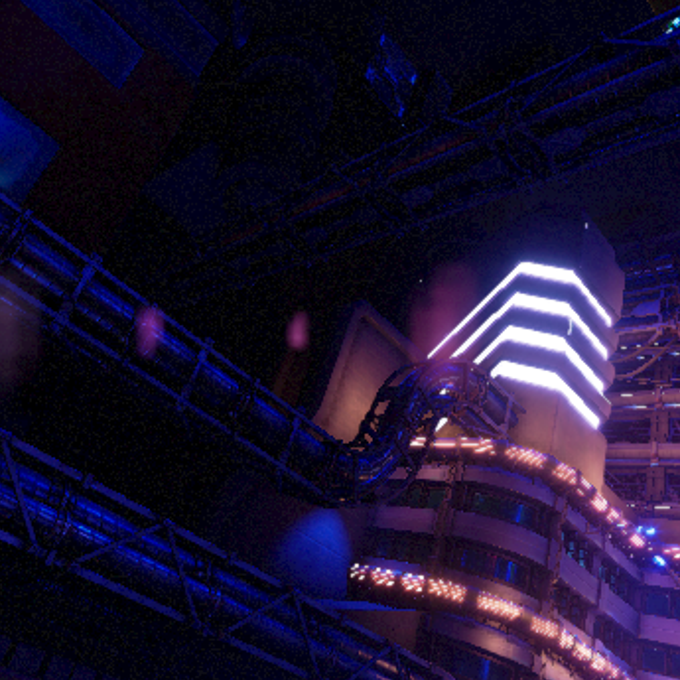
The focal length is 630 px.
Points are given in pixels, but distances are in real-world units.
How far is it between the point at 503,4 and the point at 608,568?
52825mm

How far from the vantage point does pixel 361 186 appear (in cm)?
2376

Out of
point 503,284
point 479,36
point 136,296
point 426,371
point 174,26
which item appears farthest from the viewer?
point 479,36

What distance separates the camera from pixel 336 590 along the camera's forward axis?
114 ft

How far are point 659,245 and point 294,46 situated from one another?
105ft

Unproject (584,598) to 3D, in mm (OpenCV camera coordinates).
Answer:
(12218, 13331, 35437)

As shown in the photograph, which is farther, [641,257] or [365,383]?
[641,257]

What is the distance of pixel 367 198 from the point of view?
23.3 m

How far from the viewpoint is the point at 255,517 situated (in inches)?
1239

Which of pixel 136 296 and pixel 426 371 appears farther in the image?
pixel 426 371

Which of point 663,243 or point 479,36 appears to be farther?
point 479,36

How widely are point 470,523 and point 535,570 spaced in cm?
366

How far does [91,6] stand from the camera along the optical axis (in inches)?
1252

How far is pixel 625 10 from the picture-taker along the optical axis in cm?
6841

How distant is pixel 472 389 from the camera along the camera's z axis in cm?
3468

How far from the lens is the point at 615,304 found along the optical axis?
1805 inches

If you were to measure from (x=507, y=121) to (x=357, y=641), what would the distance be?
58.7ft

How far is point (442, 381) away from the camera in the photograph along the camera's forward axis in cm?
3273

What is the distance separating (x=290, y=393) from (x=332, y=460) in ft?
50.1

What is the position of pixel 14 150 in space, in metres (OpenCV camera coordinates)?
(-15.41, -8.97, 27.60)

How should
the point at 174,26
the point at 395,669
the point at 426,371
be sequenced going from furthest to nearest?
the point at 174,26
the point at 426,371
the point at 395,669

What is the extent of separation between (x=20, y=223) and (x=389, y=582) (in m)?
25.6

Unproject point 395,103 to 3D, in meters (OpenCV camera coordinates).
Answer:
(5.36, -25.19, 68.71)
